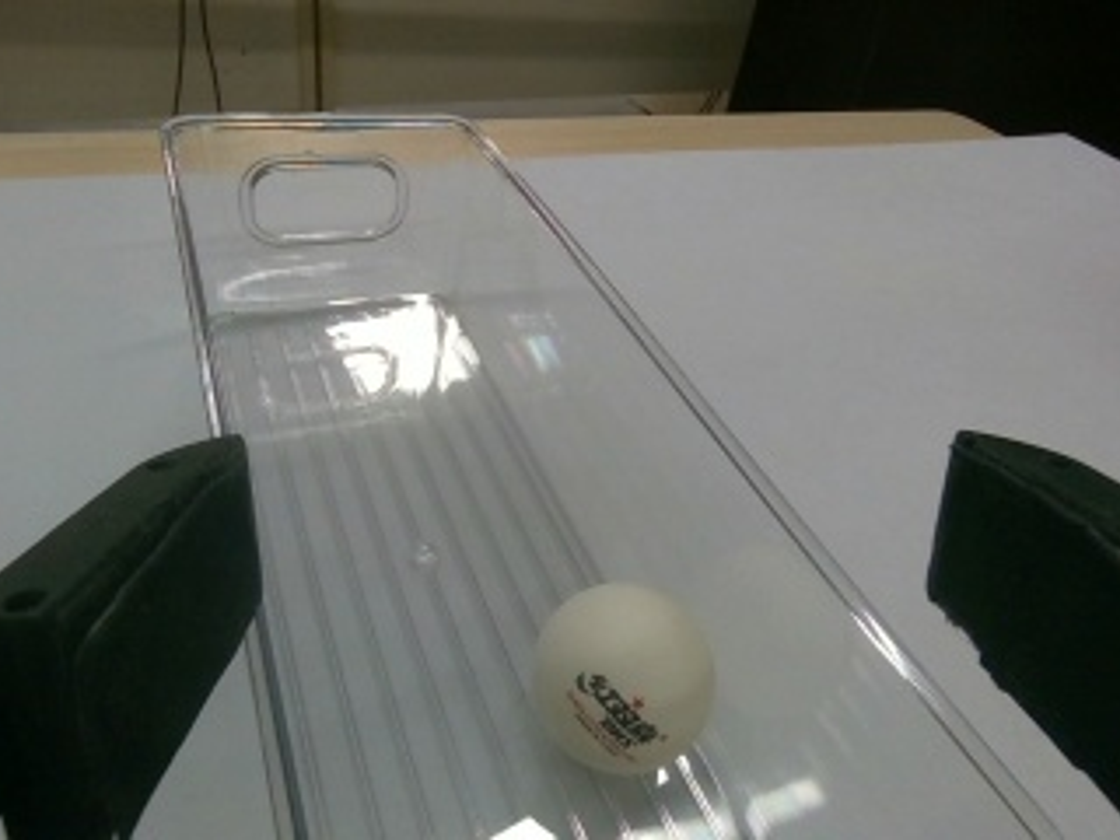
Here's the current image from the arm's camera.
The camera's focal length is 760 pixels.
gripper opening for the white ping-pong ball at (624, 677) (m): 0.04
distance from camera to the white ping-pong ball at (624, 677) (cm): 15
